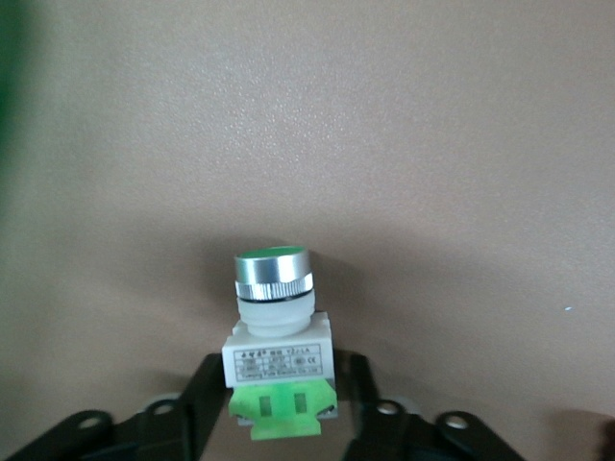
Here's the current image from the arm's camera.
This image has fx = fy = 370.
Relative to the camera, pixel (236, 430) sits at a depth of 155mm.
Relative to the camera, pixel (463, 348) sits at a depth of 151mm.
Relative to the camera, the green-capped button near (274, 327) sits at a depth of 125mm.
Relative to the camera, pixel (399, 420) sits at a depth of 109mm.
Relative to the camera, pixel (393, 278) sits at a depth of 147mm.
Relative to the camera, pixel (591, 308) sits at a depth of 149mm.
